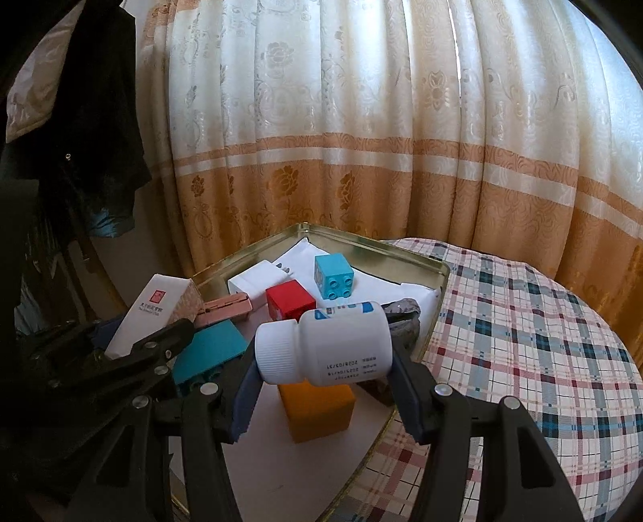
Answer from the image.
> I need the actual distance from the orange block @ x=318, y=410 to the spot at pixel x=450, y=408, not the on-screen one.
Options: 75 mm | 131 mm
75 mm
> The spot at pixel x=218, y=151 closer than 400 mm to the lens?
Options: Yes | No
No
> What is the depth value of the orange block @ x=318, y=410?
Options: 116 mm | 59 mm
116 mm
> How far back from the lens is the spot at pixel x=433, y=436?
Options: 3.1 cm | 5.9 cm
5.9 cm
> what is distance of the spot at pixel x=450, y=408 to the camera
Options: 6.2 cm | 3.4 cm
6.2 cm
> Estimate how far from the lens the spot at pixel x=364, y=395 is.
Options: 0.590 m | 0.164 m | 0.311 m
0.164 m
